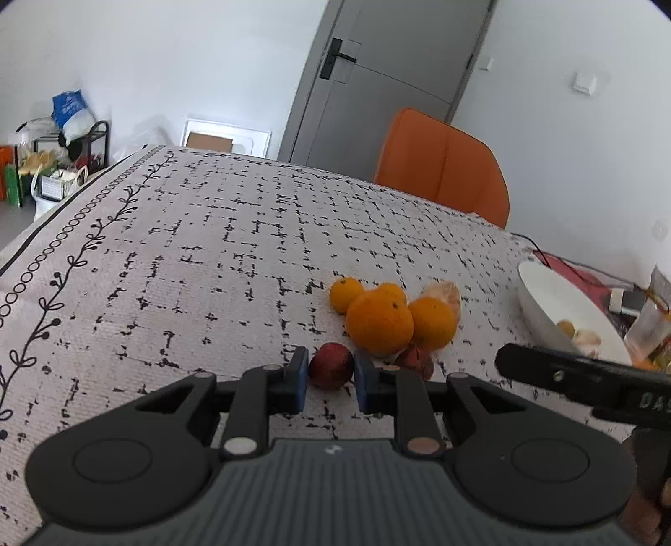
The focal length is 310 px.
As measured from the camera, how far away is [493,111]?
1.231 m

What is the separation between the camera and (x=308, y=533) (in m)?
0.037

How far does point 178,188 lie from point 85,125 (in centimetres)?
153.6

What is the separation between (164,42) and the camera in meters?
1.049

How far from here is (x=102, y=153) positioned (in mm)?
1268

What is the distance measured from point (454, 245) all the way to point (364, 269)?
0.617ft

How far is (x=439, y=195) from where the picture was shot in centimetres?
81.6

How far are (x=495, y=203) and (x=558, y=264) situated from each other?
301 mm

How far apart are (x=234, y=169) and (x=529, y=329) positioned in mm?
399

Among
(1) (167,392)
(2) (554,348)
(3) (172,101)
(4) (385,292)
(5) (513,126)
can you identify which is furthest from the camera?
(3) (172,101)

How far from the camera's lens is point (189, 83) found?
48.22 inches

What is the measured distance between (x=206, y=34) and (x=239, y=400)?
1706mm

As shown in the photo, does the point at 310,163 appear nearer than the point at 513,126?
No

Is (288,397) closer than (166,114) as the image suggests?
Yes

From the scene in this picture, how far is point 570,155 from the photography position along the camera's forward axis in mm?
828

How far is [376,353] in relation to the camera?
0.185m

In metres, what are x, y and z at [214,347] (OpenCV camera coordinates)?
(-0.064, 0.036, 0.159)

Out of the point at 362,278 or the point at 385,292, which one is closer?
the point at 385,292

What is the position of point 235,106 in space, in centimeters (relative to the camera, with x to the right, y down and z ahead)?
(-49.7, -88.8, 135.8)

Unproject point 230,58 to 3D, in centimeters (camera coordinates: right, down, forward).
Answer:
(-50.5, -109.6, 119.6)

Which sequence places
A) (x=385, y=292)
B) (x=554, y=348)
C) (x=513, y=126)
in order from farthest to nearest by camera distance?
1. (x=513, y=126)
2. (x=554, y=348)
3. (x=385, y=292)

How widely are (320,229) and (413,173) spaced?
0.515 metres

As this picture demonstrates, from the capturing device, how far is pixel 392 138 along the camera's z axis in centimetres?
65.6
